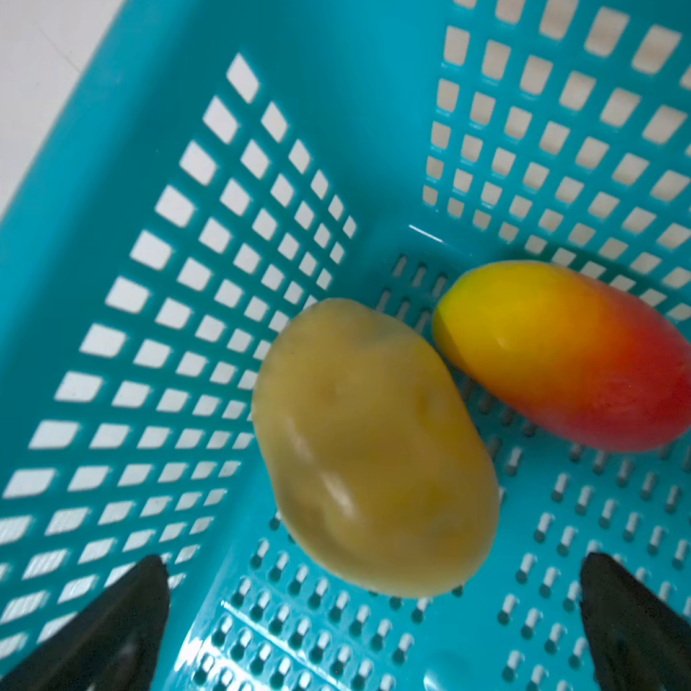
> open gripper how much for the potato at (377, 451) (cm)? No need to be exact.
About 6 cm.
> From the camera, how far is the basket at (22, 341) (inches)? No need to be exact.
Around 3 in.
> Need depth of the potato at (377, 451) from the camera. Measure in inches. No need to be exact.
About 5 in from the camera.
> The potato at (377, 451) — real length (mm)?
90 mm, roughly.
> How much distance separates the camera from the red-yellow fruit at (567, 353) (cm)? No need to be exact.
About 12 cm.
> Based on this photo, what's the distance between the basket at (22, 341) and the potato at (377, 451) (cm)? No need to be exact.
Looks like 8 cm.
